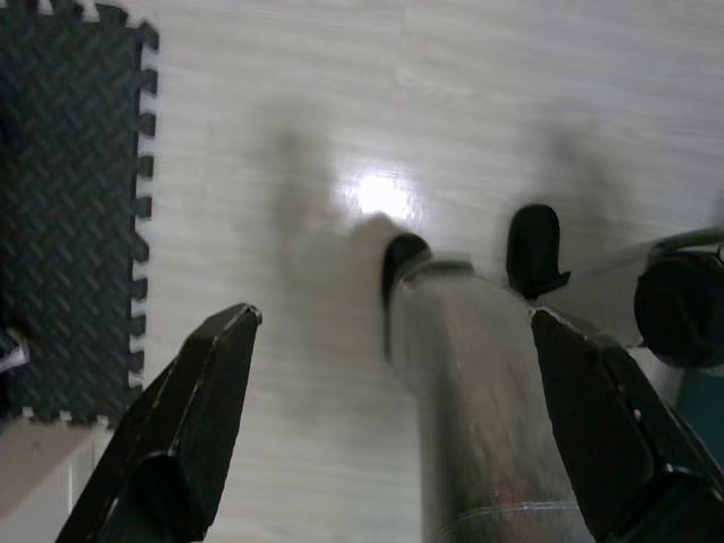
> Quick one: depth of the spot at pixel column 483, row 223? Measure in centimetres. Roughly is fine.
61 centimeters
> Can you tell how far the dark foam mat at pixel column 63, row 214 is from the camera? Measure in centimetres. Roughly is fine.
58 centimeters
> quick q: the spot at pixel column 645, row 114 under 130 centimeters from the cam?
yes
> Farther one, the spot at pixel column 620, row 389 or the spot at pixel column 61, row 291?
the spot at pixel column 61, row 291
